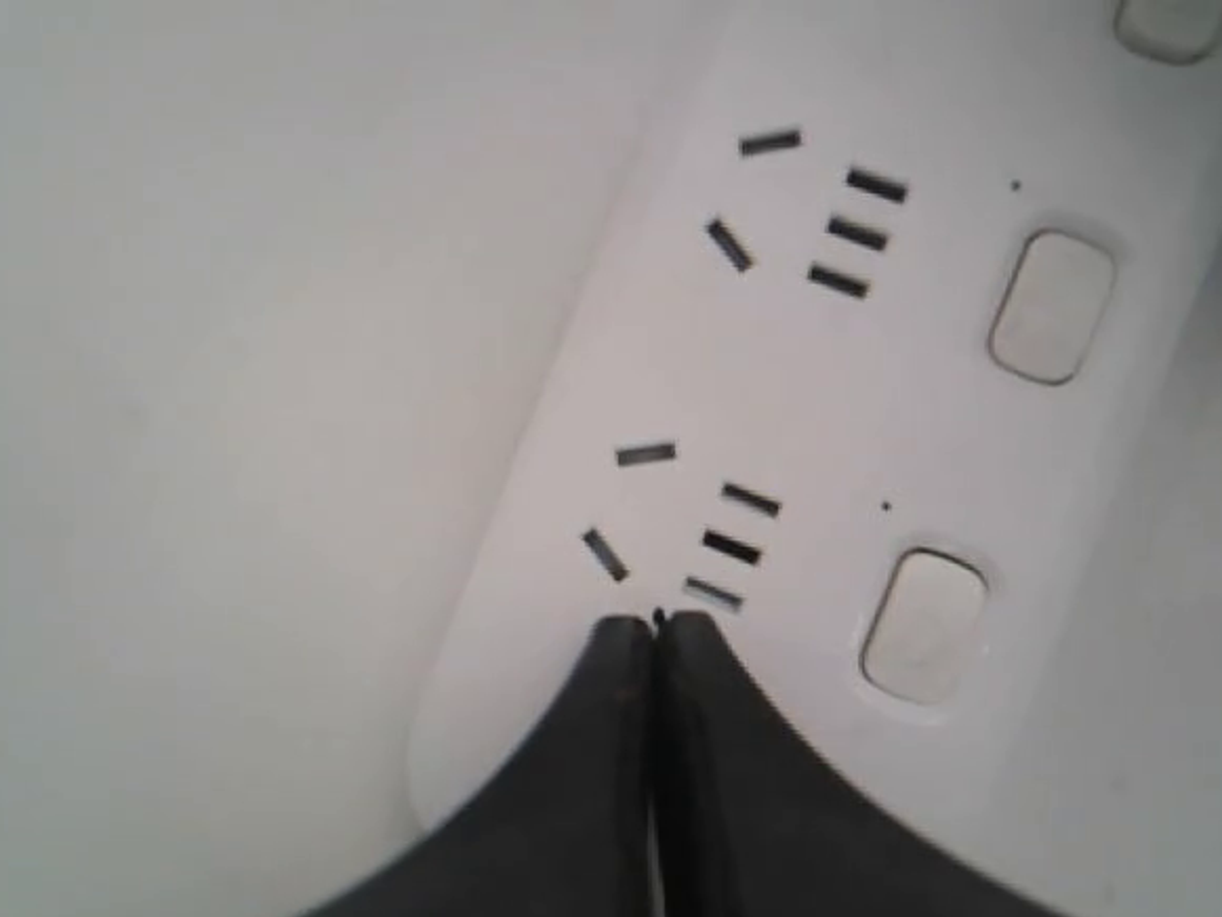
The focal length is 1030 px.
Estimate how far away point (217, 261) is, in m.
0.154
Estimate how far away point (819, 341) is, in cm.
12.2
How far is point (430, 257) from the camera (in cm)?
15.2
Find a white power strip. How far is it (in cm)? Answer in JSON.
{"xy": [838, 432], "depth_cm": 12.2}
